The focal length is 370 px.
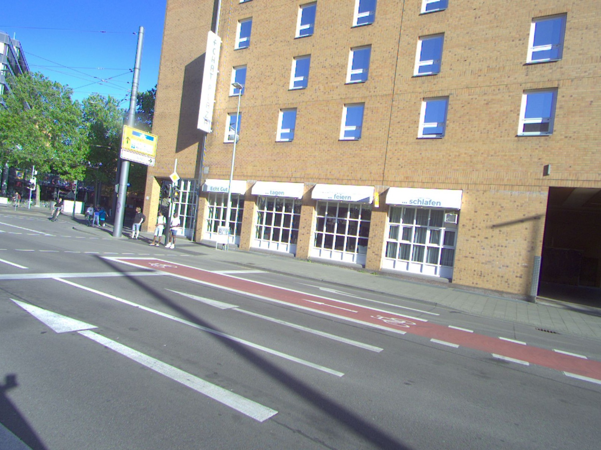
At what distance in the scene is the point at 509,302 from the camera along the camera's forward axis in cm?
1325

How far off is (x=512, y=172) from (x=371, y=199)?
226 inches

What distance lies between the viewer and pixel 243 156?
21818 mm

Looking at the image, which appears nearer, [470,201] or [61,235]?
[470,201]

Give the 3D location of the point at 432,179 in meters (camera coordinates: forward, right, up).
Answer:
(16.36, 5.78, 1.91)

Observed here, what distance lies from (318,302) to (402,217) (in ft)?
30.5

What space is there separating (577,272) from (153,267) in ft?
86.3

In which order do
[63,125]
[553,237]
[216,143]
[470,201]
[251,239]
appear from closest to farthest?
1. [470,201]
2. [251,239]
3. [216,143]
4. [553,237]
5. [63,125]

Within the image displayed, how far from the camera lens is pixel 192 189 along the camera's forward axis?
79.6 feet

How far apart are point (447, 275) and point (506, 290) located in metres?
2.26

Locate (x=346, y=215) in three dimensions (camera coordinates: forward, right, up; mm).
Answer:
(20192, 2486, 502)

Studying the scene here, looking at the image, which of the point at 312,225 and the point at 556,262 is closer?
the point at 312,225

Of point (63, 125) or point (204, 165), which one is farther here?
point (63, 125)

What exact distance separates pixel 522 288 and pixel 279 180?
1236cm

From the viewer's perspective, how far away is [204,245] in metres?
22.3

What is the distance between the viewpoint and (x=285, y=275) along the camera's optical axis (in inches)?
560

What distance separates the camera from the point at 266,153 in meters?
21.0

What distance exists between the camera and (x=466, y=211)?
51.1ft

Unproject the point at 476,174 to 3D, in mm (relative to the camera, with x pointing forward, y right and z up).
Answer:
(15460, 7258, 2008)

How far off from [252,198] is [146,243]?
6.19 m

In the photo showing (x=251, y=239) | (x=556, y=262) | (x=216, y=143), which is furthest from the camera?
(x=556, y=262)

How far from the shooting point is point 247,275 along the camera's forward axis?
1269 centimetres

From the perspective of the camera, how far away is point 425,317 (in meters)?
9.14
